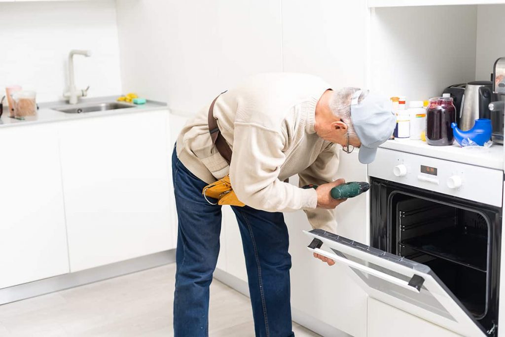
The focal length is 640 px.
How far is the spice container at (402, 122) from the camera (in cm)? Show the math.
Edges: (403, 109), (402, 138)
True size ≈ 10.0 cm
Size in pixels = √((403 - 402)² + (138 - 109)²) = 29 px
Distance from the camera = focal length · true size / size in pixels = 640 · 10.0 / 29 = 220.7 cm
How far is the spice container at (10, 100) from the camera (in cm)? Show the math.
Edges: (18, 85), (10, 116)
True size ≈ 16.7 cm
Size in pixels = √((18 - 10)² + (116 - 85)²) = 32 px
Distance from the camera = focal length · true size / size in pixels = 640 · 16.7 / 32 = 334.0 cm
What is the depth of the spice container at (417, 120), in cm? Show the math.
Edges: (417, 100), (417, 139)
True size ≈ 13.7 cm
Size in pixels = 139 - 100 = 39 px
Distance from the camera = focal length · true size / size in pixels = 640 · 13.7 / 39 = 224.8 cm
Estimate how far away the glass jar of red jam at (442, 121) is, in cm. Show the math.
Edges: (441, 96), (439, 146)
True size ≈ 16.1 cm
Size in pixels = √((441 - 439)² + (146 - 96)²) = 50 px
Distance from the camera = focal length · true size / size in pixels = 640 · 16.1 / 50 = 206.1 cm
